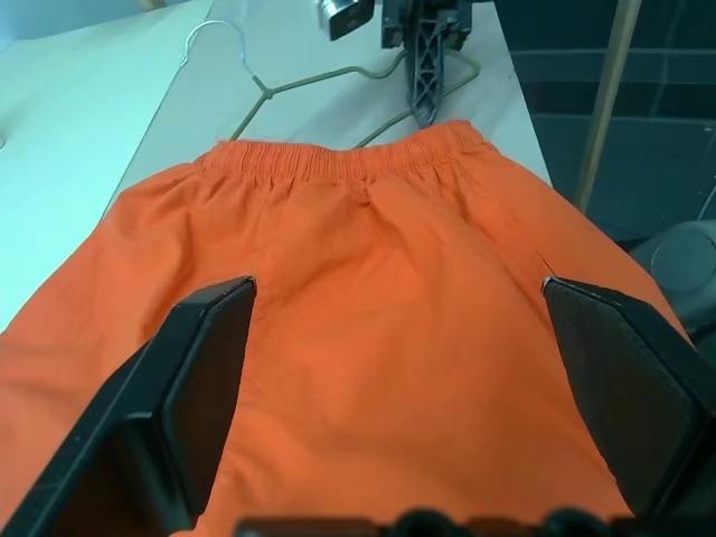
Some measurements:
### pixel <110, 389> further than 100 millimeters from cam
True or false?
False

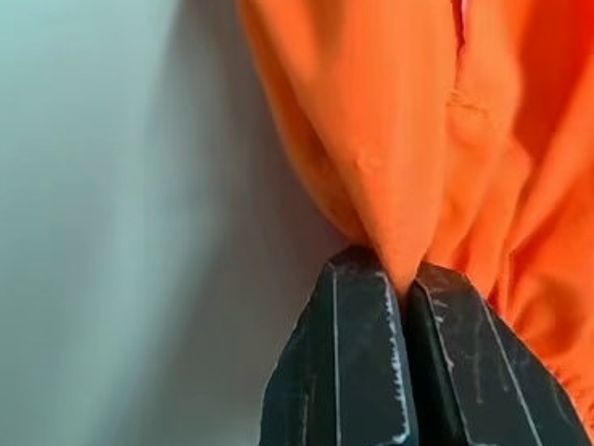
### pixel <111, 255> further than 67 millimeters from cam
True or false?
True

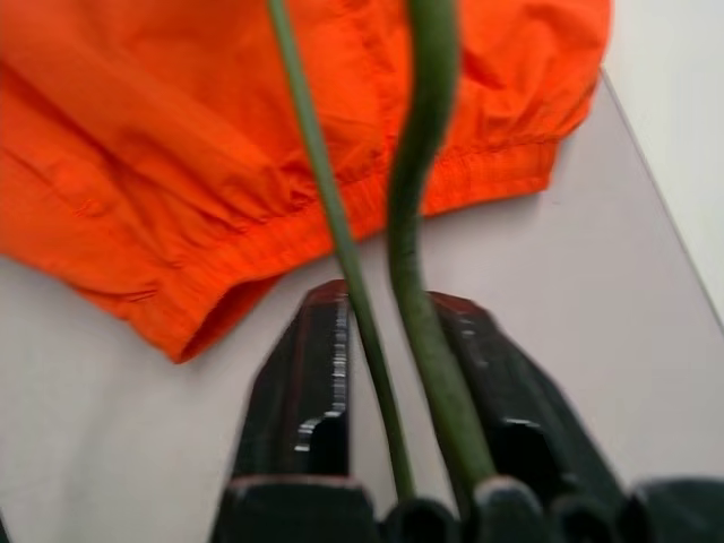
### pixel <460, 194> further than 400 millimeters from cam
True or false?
False

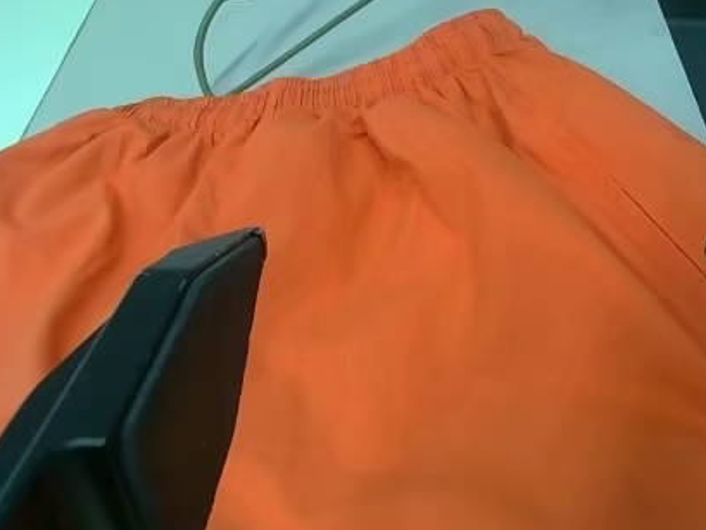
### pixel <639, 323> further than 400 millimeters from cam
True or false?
False

